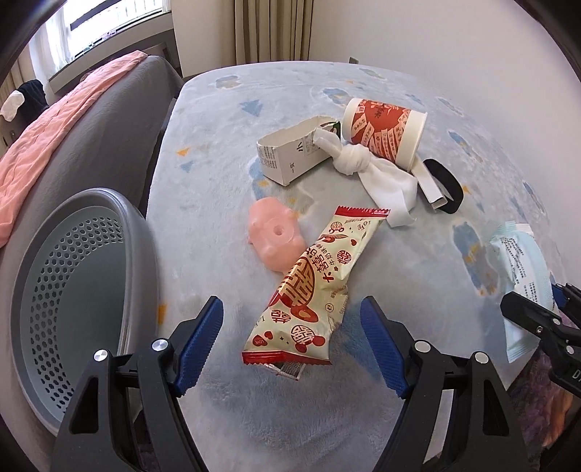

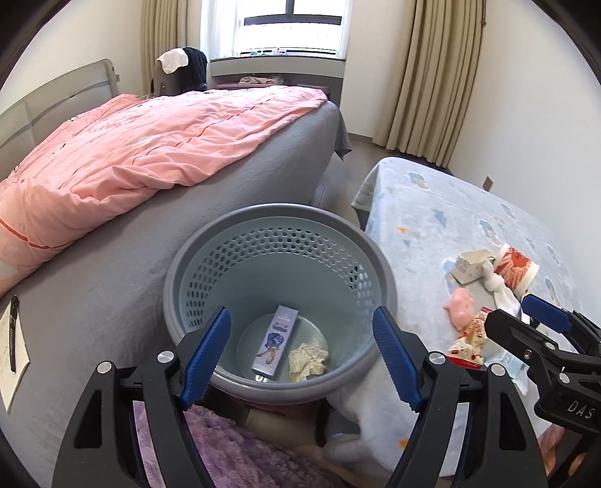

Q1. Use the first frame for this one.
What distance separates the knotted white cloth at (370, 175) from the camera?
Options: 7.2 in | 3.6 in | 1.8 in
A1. 7.2 in

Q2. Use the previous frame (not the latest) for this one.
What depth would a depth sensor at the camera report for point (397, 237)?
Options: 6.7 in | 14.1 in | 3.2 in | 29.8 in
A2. 6.7 in

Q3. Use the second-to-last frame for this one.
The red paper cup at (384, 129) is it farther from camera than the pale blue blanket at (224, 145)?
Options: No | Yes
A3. No

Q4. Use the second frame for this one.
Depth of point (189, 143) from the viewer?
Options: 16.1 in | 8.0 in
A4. 16.1 in

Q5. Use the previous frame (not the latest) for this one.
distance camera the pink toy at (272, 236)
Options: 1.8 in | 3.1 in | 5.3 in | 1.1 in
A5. 5.3 in

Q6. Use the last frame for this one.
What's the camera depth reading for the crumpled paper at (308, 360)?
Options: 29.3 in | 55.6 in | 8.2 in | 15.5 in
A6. 15.5 in

